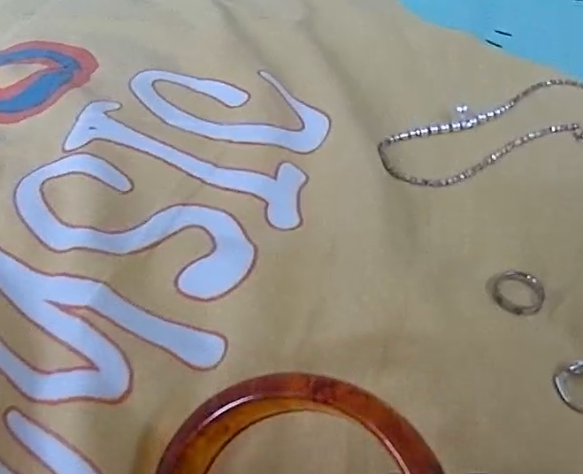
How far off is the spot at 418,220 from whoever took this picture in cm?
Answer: The camera is 21.9cm from the spot at 418,220.
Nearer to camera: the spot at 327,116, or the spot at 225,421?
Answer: The spot at 225,421, I think.
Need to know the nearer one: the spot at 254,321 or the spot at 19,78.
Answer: Pretty sure it's the spot at 254,321.
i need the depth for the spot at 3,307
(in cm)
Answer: 16.5cm or so.
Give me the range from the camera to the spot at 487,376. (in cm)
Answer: That's 16.2cm.
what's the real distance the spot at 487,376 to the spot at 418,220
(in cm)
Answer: They're about 7.7cm apart.
